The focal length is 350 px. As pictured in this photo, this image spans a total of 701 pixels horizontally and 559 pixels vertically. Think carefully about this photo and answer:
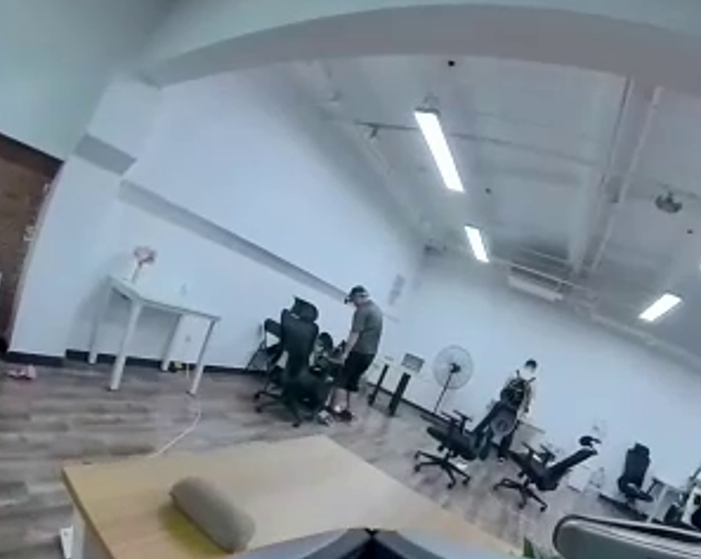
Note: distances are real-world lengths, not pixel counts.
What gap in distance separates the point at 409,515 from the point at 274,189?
11.114 ft

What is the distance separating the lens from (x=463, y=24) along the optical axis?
103.6 centimetres

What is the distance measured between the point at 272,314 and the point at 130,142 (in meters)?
2.485

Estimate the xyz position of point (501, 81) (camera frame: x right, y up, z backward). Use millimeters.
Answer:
(1177, 1653, -2661)

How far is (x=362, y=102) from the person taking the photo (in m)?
3.672

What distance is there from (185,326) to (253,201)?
1363 millimetres

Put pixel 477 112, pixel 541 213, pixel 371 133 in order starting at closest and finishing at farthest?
pixel 477 112 < pixel 371 133 < pixel 541 213

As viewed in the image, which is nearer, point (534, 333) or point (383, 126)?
point (383, 126)

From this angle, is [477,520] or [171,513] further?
[477,520]

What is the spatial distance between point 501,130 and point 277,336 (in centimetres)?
320.6

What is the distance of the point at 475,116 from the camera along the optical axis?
319.0 centimetres

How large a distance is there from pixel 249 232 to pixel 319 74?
1.626 meters

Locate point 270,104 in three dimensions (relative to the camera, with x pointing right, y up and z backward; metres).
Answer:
(-0.749, 1.640, -3.263)

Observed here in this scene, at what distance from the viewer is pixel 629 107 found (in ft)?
7.251

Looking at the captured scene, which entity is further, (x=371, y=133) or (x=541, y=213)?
(x=541, y=213)

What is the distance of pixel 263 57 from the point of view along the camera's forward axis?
1.626 m

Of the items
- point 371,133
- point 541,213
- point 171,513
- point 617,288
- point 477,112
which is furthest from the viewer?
point 617,288

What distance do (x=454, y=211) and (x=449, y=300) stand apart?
1.693 metres

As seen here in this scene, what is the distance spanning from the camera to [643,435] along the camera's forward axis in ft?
13.710

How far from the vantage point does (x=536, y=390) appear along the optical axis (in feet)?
16.730

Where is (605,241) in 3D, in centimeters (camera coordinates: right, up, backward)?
(321.7, 60.1, -397.6)

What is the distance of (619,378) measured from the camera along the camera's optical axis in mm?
4619

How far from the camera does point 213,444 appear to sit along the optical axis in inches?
86.04
